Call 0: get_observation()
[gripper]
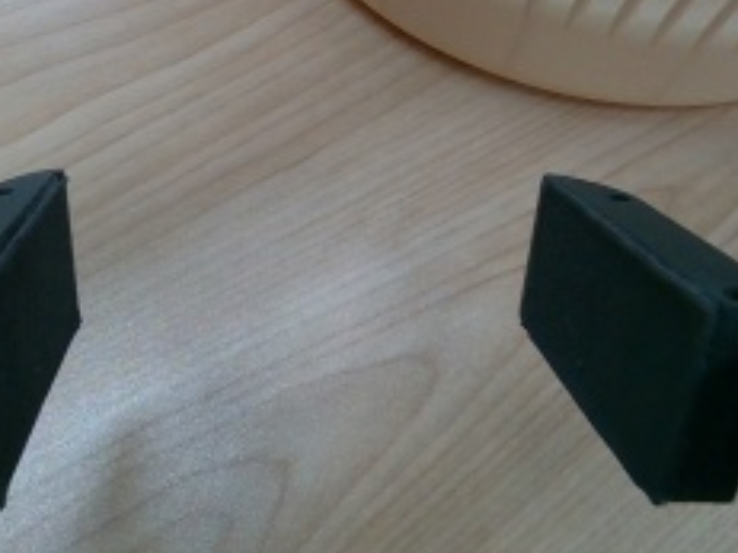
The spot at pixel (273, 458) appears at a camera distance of 13.0 cm.
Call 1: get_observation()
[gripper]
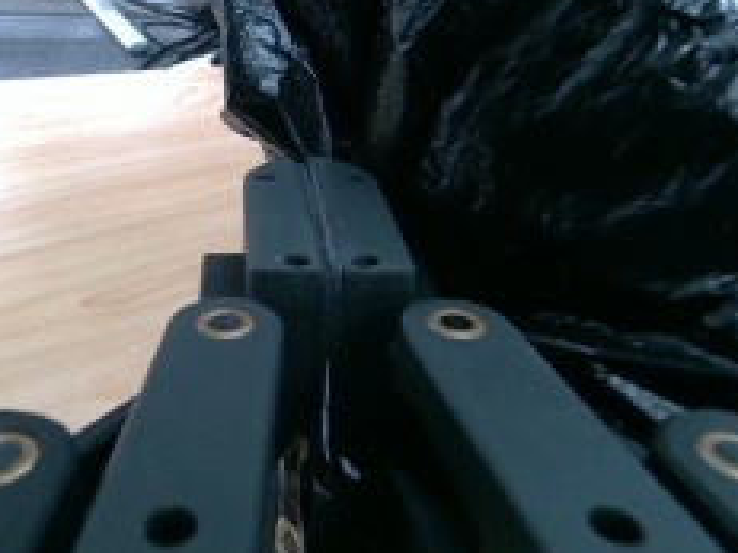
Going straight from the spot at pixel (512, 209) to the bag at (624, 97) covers 2.1 cm.
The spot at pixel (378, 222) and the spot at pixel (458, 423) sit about 3.8 cm from each other.
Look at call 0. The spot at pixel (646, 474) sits 8.9 cm from the camera.
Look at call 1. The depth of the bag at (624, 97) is 9.7 cm.
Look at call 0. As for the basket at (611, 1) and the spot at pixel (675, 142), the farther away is the spot at pixel (675, 142).
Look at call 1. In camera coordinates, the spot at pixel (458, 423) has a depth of 6.6 cm.
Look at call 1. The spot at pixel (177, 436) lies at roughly 5.9 cm from the camera.
